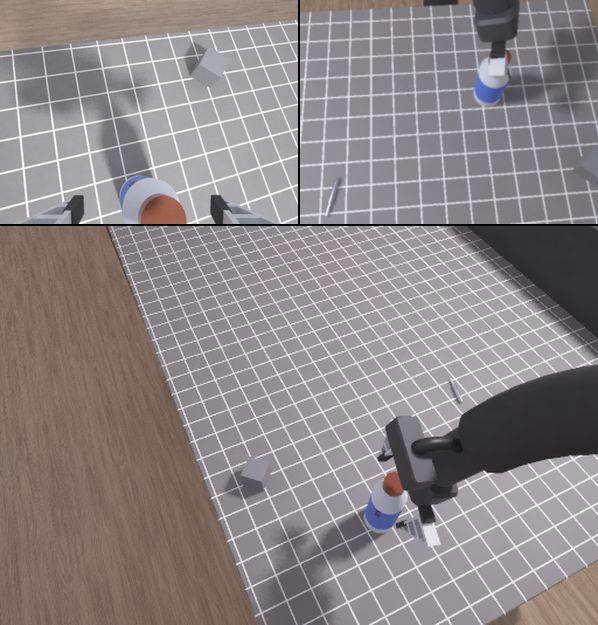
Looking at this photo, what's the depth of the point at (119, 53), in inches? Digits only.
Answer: 11.7
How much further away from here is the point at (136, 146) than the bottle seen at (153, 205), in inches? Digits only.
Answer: 5.4
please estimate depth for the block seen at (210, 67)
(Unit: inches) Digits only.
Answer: 10.8
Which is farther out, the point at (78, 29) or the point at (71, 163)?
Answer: point at (78, 29)
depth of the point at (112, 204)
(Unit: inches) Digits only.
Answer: 9.4
